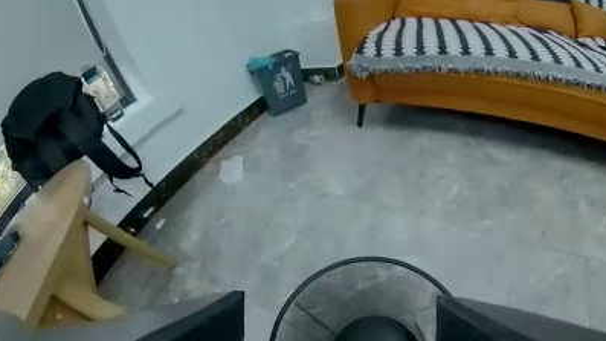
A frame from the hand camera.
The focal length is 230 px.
I need the width of the small teal container at pixel x=280, y=81.
(a) 12 cm (b) 24 cm
b
In this picture, how far from the camera is the black-and-white striped throw at pixel x=501, y=52?
(a) 50 cm (b) 13 cm (c) 25 cm
a
